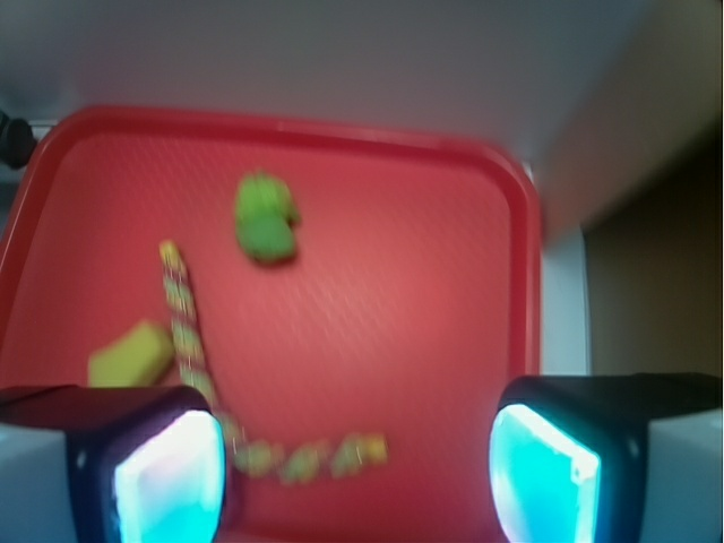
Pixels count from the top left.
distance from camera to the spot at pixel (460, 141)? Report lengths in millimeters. Approximately 298 mm
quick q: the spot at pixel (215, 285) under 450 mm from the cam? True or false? True
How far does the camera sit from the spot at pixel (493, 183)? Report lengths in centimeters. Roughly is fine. Approximately 30 cm
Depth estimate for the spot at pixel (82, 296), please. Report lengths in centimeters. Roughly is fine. Approximately 28 cm
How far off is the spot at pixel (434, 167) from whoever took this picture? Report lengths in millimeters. Approximately 300 mm
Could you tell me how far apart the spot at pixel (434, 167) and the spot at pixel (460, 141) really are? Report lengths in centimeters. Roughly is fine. Approximately 3 cm
